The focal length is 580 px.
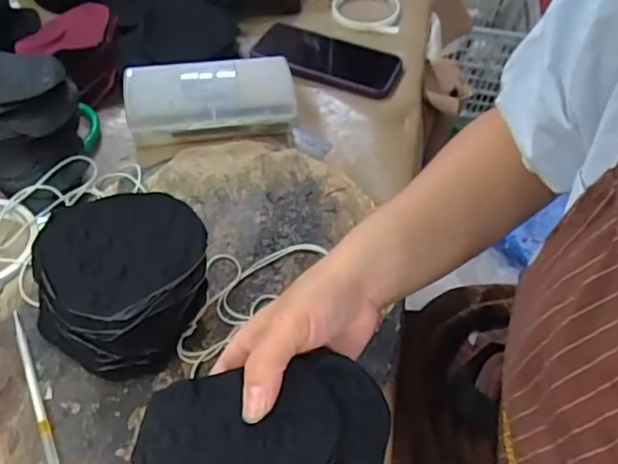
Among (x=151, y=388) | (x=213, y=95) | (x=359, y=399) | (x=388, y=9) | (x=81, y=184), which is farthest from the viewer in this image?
(x=388, y=9)

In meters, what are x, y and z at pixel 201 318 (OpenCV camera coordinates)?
(-0.081, 0.065, 0.433)

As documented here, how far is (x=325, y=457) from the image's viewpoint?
12.13 inches

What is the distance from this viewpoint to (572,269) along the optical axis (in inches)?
11.52

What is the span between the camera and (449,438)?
464 millimetres

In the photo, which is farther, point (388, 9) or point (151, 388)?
point (388, 9)

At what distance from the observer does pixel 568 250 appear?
301mm

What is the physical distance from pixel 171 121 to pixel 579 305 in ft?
1.291

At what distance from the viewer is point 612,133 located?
0.284 m

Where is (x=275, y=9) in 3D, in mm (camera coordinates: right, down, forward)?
(-42, -277, 716)

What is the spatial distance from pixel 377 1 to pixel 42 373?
0.589m

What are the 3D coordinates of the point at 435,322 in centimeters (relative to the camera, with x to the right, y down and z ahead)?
(11.9, 8.5, 54.3)

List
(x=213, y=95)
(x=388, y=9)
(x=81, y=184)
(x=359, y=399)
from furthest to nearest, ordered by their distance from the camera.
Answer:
(x=388, y=9) → (x=213, y=95) → (x=81, y=184) → (x=359, y=399)

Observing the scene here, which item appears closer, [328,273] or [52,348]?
[328,273]

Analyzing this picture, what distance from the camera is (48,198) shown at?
0.489 metres

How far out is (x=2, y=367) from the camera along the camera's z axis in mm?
397

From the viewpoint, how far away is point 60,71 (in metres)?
0.487

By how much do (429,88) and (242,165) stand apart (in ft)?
0.840

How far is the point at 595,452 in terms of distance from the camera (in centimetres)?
27.0

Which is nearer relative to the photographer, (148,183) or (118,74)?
(148,183)

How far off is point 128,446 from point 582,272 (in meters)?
0.289

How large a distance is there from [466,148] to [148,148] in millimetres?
306

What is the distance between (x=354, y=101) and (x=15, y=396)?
429 millimetres
